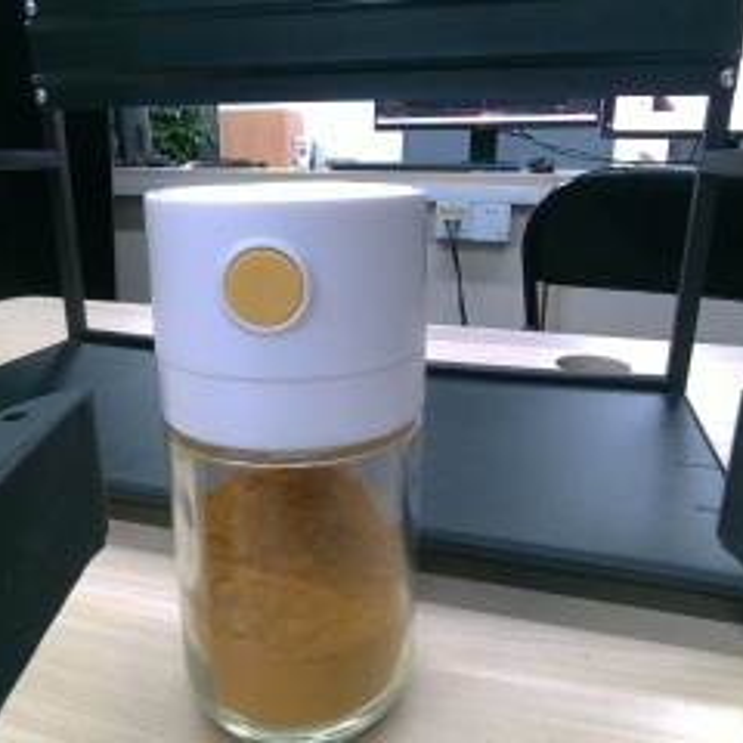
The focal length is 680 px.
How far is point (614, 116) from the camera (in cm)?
172.0
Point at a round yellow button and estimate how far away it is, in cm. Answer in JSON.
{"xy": [264, 277], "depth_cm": 13.4}
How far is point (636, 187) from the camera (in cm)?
94.5
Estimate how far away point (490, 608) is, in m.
0.25
